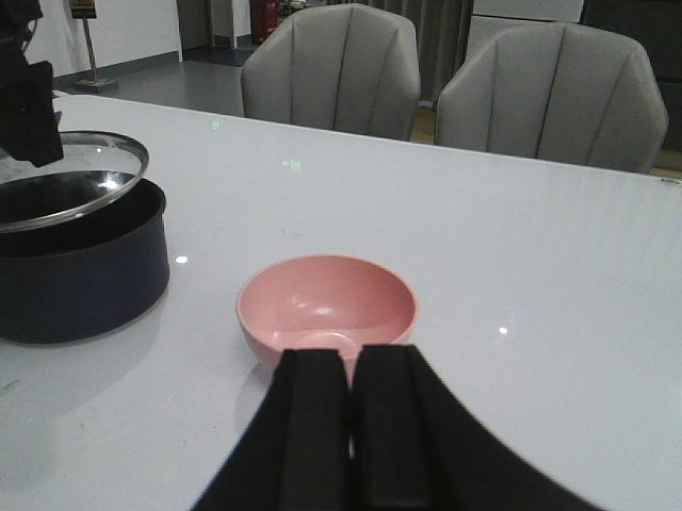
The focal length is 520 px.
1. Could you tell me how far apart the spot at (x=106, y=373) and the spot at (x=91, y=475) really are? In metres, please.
Somewhere around 0.092 m.
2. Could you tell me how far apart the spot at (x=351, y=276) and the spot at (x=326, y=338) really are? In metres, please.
Somewhere around 0.057 m.
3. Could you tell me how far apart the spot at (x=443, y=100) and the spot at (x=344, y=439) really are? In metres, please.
Somewhere around 1.201 m.
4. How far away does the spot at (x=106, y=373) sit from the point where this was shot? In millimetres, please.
About 402 mm.
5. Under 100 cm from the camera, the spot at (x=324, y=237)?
Yes
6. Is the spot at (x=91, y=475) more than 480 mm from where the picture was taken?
No
